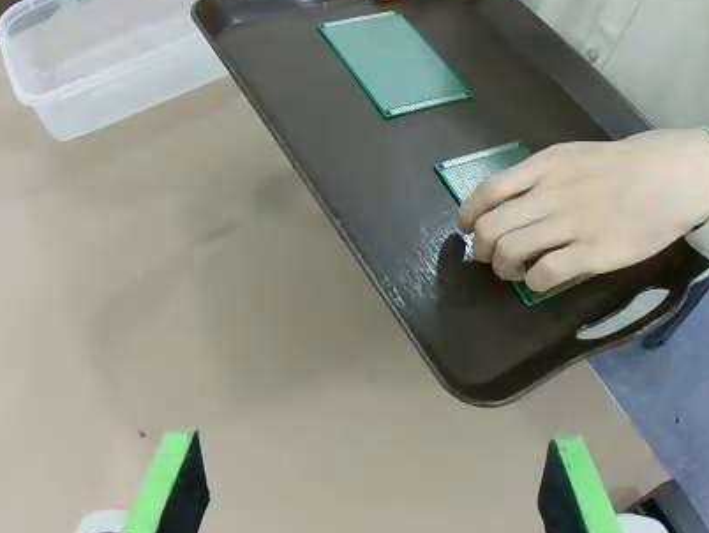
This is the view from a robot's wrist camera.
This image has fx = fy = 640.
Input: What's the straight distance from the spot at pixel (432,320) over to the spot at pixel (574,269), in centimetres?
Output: 9.6
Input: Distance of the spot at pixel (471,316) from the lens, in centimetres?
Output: 40.6
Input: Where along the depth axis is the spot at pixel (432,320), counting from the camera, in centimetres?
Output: 40.1
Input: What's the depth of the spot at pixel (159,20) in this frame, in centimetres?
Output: 80.2
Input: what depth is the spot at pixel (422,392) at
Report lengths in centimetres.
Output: 58.6
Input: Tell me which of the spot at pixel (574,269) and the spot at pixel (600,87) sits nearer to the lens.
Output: spot at pixel (574,269)
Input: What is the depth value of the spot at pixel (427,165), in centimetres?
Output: 47.8
